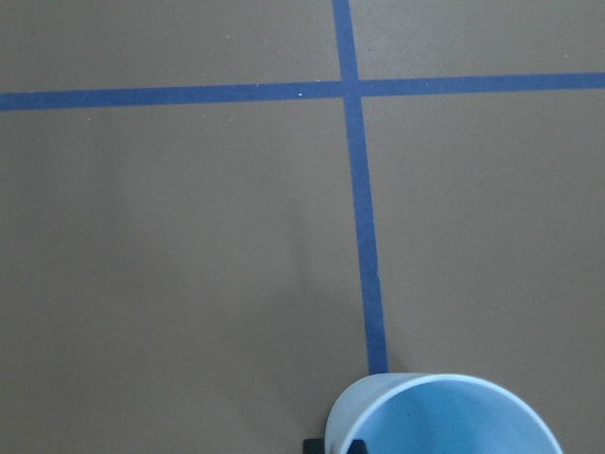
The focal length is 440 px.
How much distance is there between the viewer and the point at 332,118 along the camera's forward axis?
0.787 ft

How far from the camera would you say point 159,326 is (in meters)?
0.215

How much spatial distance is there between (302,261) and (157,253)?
7.3 centimetres

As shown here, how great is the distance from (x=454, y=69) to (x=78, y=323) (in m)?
0.241

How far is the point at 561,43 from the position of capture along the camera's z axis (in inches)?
10.14

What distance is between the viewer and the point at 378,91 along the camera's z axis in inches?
9.63

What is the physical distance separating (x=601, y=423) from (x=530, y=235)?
0.332 feet

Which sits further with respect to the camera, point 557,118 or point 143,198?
point 557,118

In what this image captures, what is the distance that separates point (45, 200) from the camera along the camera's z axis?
0.726 ft

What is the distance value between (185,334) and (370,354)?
9.2cm

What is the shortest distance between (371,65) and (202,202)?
121mm

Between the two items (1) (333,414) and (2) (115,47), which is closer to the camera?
(1) (333,414)

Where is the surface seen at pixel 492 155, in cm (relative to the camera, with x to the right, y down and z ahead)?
(10.5, -4.1, 24.3)

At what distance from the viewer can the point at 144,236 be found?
0.728 feet

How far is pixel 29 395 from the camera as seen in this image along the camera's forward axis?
206 mm

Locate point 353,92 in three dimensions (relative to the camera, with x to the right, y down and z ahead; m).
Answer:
(0.028, -0.076, 0.243)

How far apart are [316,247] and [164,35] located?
14.3 centimetres

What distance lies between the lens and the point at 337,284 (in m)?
0.225

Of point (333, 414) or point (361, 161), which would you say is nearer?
point (333, 414)

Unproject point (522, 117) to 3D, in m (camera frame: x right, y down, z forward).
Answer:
(0.124, -0.063, 0.248)

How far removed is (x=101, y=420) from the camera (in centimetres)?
20.6
